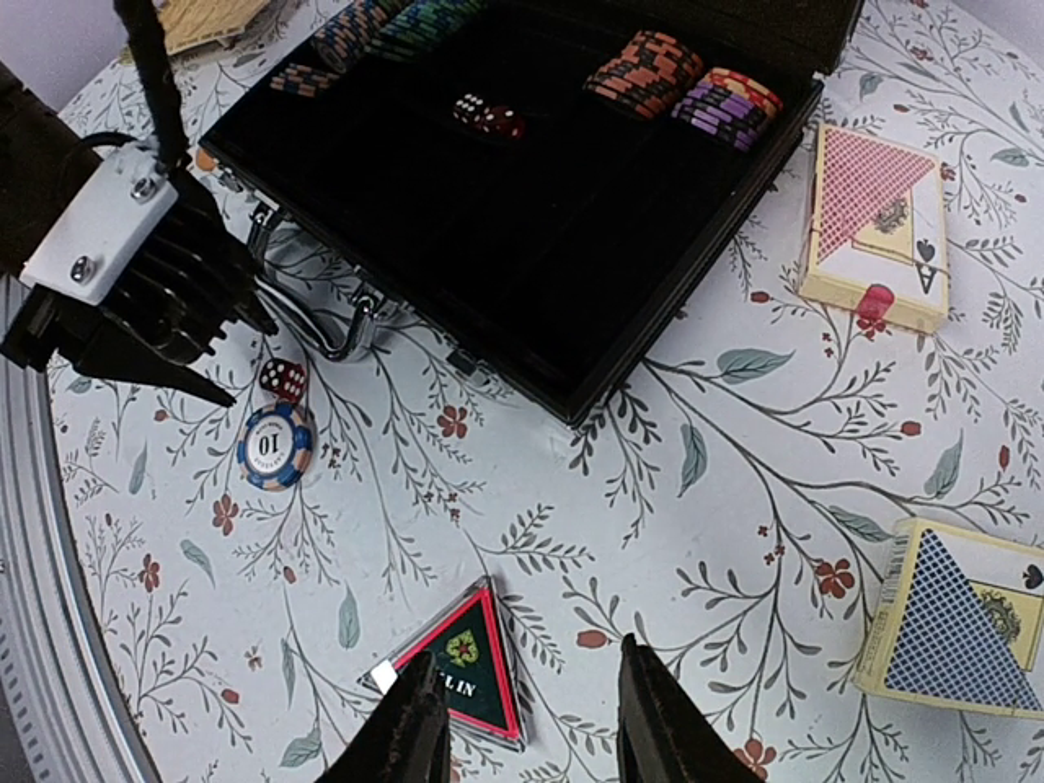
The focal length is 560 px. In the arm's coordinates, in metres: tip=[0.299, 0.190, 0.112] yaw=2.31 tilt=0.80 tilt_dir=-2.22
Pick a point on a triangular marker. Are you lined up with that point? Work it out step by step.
Triangular marker: pixel (465, 637)
Spot straight below the gripper: (583, 626)
Gap right in the picture ≈ -0.044 m
Gap up in the picture ≈ -0.003 m
Picture right, in the arm's axes = (cos(yaw), sin(yaw)) = (cos(2.31), sin(2.31)) = (-0.674, 0.739)
Picture up, in the arm's axes = (-sin(yaw), cos(yaw)) = (-0.739, -0.674)
Move = gap right × picture right + gap up × picture up = -0.044 × (-0.674, 0.739) + (-0.003) × (-0.739, -0.674) = (0.032, -0.030) m
New position = tip + move = (0.299, 0.190) + (0.032, -0.030) = (0.331, 0.160) m
Length of the move = √(0.032² + (-0.030)²) = 0.044 m
Lined up (within 0.02 m)? 0.044 ≥ 0.02, so no
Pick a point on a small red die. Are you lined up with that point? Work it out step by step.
Small red die: pixel (281, 376)
Spot straight below the gripper: (583, 626)
Gap right in the picture ≈ -0.138 m
Gap up in the picture ≈ 0.110 m
Picture right, in the arm's axes = (cos(yaw), sin(yaw)) = (cos(2.31), sin(2.31)) = (-0.674, 0.739)
Picture up, in the arm's axes = (-sin(yaw), cos(yaw)) = (-0.739, -0.674)
Move = gap right × picture right + gap up × picture up = -0.138 × (-0.674, 0.739) + 0.110 × (-0.739, -0.674) = (0.012, -0.176) m
New position = tip + move = (0.299, 0.190) + (0.012, -0.176) = (0.311, 0.014) m
Length of the move = √(0.012² + (-0.176)²) = 0.176 m
Lined up (within 0.02 m)? 0.176 ≥ 0.02, so no
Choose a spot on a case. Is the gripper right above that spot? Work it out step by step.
Case: pixel (552, 248)
Spot straight below the gripper: (583, 626)
Gap right in the picture ≈ -0.003 m
Gap up in the picture ≈ 0.142 m
Picture right, in the arm's axes = (cos(yaw), sin(yaw)) = (cos(2.31), sin(2.31)) = (-0.674, 0.739)
Picture up, in the arm's axes = (-sin(yaw), cos(yaw)) = (-0.739, -0.674)
Move = gap right × picture right + gap up × picture up = -0.003 × (-0.674, 0.739) + 0.142 × (-0.739, -0.674) = (-0.103, -0.098) m
New position = tip + move = (0.299, 0.190) + (-0.103, -0.098) = (0.196, 0.092) m
Length of the move = √((-0.103)² + (-0.098)²) = 0.142 m
Lined up (within 0.02 m)? 0.142 ≥ 0.02, so no
